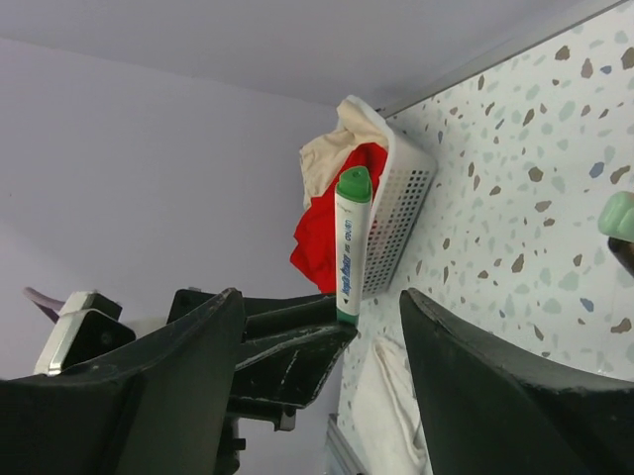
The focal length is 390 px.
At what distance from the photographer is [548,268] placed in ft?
1.336

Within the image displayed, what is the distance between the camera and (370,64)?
647 millimetres

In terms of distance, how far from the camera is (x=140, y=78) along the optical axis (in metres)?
0.756

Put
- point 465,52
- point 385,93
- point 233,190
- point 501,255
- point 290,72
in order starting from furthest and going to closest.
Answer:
point 233,190 → point 385,93 → point 290,72 → point 465,52 → point 501,255

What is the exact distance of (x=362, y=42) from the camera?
0.574 metres

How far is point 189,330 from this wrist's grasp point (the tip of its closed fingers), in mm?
63

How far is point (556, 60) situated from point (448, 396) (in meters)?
0.458

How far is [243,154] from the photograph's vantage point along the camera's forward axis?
83.3 cm

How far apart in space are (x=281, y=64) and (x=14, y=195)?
1.765ft

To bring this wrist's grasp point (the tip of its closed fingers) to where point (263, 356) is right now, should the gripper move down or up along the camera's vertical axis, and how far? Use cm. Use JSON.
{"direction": "down", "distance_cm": 4.6}

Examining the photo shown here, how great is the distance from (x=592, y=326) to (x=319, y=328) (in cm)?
29.1

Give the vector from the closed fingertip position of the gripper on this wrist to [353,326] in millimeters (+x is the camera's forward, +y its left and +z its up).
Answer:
(56, -16, -26)

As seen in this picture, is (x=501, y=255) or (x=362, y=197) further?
(x=501, y=255)

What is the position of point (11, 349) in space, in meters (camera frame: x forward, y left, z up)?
(0.722, 0.588, -0.200)

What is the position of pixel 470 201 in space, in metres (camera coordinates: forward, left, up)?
(0.536, -0.200, 0.058)

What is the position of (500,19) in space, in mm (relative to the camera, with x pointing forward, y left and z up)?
(469, -214, 273)

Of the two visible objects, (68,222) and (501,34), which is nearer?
(501,34)

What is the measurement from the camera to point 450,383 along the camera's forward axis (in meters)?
0.088

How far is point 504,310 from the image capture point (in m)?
0.459

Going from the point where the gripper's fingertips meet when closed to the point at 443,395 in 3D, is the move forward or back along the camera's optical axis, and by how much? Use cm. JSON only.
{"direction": "back", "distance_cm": 5.6}

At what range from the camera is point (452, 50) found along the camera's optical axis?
0.565 metres

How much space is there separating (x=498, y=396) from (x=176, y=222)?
32.11 inches

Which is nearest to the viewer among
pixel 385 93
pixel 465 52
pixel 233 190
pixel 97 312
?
pixel 97 312

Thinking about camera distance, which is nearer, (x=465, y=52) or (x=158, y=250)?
(x=465, y=52)

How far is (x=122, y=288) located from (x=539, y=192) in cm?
75.1

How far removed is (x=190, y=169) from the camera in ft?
2.633

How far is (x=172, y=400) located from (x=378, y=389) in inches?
26.34
